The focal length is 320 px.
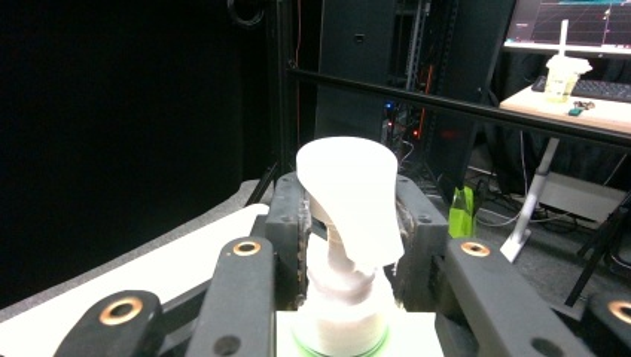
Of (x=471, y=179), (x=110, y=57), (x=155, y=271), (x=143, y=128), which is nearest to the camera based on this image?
(x=155, y=271)

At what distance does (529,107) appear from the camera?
94.6 cm

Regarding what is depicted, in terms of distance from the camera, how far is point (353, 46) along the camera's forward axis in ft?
4.56

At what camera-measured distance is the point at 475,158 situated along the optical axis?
1979 millimetres

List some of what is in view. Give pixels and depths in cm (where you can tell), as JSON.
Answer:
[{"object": "white pump", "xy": [350, 197], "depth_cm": 8.5}, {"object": "monitor", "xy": [572, 29]}]

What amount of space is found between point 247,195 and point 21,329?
1.26m

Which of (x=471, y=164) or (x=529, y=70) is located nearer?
(x=529, y=70)

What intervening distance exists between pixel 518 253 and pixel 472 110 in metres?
0.91

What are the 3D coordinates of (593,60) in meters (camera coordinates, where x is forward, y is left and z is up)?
(1.214, -1.051, 0.446)

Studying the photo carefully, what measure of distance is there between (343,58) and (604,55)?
932mm

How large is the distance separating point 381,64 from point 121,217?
46.48 inches

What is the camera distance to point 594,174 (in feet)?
5.09

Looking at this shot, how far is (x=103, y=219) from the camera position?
114.3cm

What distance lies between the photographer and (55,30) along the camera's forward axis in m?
0.87

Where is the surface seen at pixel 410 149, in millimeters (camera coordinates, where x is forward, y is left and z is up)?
(1980, -581, 176)

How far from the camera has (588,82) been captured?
1116 millimetres

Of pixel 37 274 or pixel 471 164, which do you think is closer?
pixel 37 274

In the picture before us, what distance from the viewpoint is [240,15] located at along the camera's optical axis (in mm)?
1259
